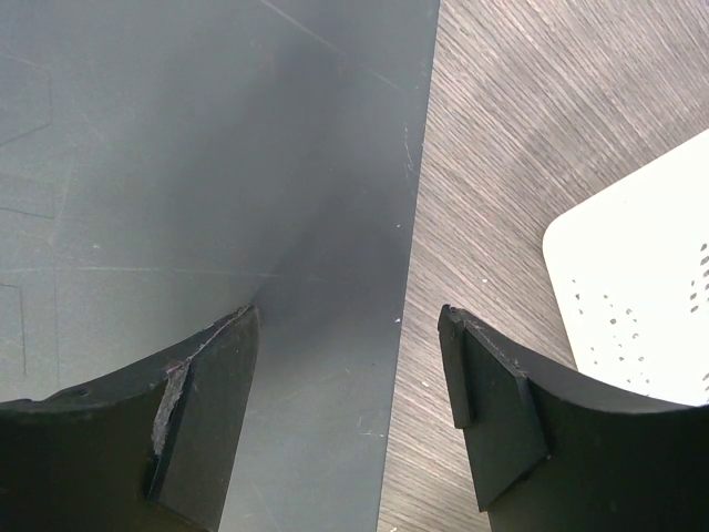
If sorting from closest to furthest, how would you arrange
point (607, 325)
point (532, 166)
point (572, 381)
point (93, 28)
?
point (572, 381), point (93, 28), point (532, 166), point (607, 325)

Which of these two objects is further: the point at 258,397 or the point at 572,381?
the point at 258,397

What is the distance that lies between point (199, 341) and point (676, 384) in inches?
13.13

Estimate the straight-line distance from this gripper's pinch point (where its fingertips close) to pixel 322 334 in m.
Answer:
0.020

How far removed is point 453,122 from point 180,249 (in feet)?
0.455

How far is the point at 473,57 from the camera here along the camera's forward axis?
0.668 ft

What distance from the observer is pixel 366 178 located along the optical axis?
157 mm

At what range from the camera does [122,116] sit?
0.130 meters

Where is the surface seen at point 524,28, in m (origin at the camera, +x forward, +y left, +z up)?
(0.209, -0.082, 0.115)

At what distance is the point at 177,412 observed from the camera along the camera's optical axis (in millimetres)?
86

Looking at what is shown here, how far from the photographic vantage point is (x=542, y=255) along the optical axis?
0.241 m

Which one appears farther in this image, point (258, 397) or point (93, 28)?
point (258, 397)

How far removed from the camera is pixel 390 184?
0.527ft

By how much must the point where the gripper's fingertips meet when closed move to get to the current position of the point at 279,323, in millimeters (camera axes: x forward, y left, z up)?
(9, 25, -3)

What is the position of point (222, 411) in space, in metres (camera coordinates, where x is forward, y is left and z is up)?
(0.114, 0.035, -0.038)

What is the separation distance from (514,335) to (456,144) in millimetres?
112

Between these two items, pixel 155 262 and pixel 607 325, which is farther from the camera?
pixel 607 325

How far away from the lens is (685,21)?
0.783 feet

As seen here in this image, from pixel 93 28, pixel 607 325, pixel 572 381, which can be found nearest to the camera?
pixel 572 381

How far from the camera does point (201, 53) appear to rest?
133 millimetres

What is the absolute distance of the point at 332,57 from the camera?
0.145 metres

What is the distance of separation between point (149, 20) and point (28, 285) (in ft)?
0.288

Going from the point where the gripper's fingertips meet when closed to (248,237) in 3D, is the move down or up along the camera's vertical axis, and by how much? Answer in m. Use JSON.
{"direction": "up", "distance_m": 0.027}

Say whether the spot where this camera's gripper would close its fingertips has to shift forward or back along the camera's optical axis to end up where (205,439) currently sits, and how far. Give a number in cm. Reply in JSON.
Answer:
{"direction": "back", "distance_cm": 4.8}

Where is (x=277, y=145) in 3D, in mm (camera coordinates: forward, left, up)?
(145, 26, 40)

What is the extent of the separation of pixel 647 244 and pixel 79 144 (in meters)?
0.295

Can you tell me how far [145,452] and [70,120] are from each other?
10.3 centimetres
